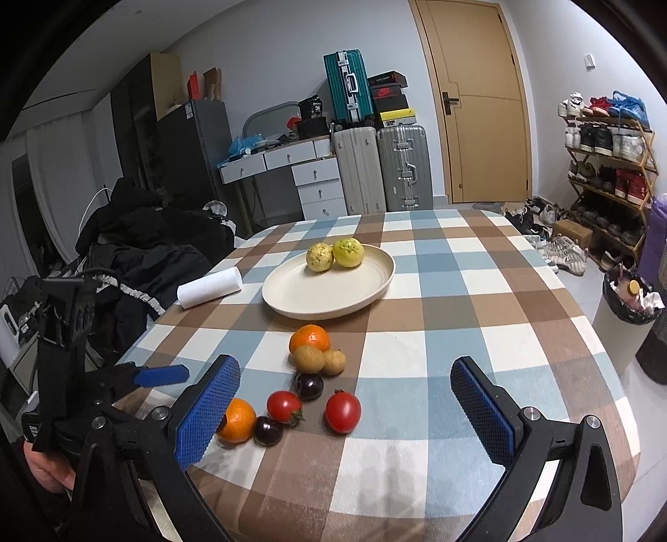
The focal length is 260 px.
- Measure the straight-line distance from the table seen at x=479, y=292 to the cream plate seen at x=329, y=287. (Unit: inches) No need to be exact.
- about 8 in
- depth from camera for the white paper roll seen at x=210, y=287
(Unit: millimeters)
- about 397 mm
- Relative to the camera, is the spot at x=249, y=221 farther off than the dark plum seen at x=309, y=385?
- yes
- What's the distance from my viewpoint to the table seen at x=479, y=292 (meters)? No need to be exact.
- about 0.29 m
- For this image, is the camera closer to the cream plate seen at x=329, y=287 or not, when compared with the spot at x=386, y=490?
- no
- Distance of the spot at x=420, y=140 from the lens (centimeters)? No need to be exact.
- about 149 cm
